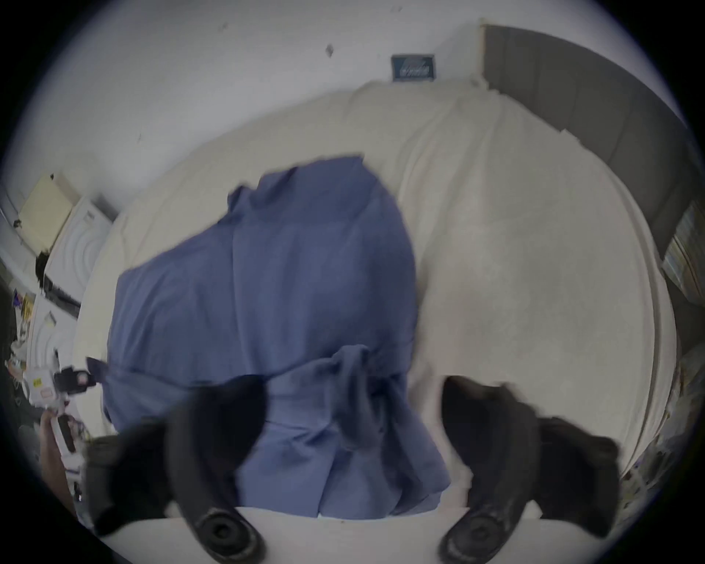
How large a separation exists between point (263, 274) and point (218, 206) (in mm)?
217

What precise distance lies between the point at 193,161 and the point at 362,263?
81.4 centimetres

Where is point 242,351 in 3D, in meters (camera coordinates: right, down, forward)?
(-0.110, 0.069, 0.183)

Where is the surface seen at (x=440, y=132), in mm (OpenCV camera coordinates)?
(150, -257, 276)

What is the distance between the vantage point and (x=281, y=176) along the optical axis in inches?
9.98

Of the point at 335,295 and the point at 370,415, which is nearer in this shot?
the point at 370,415

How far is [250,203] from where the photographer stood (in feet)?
0.831

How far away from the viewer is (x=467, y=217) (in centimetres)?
19.2

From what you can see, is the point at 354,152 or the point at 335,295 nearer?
the point at 335,295

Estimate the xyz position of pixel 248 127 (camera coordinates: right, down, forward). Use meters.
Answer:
(-0.369, -0.546, 0.544)

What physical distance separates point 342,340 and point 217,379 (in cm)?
14.6

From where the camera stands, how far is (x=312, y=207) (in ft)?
0.763

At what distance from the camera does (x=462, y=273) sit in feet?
0.559

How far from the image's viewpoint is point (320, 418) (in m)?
0.131

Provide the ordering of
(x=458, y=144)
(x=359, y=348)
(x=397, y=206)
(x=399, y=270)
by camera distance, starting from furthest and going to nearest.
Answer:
(x=458, y=144) > (x=397, y=206) > (x=399, y=270) > (x=359, y=348)

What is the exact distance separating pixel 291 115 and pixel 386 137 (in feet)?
1.314

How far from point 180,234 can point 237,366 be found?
307 millimetres

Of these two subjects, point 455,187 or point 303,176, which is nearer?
point 455,187

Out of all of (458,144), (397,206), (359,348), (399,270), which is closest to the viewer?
(359,348)

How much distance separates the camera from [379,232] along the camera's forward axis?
0.201m

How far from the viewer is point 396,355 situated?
5.92 inches

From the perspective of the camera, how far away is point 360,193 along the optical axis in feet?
0.744

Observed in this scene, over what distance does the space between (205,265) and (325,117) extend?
0.434 metres
